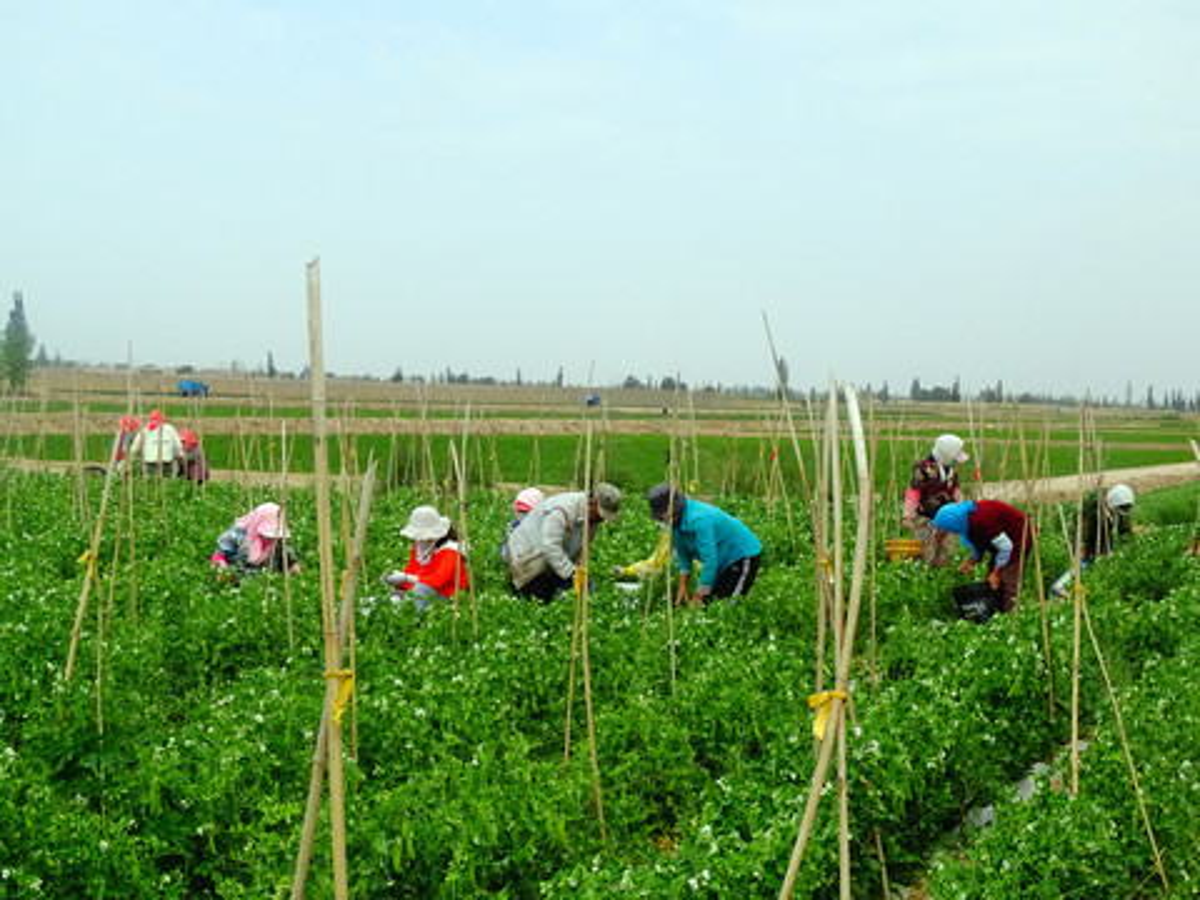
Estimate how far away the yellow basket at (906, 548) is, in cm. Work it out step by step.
Edge pixels: (885, 552), (923, 547)
True size ≈ 33.4 cm
Apparent size = √((923 - 885)² + (552 - 547)²) = 38 px
Focal length ≈ 1070 px
Depth = focal length · true size / apparent size = 1070 · 33.4 / 38 = 940.5 cm
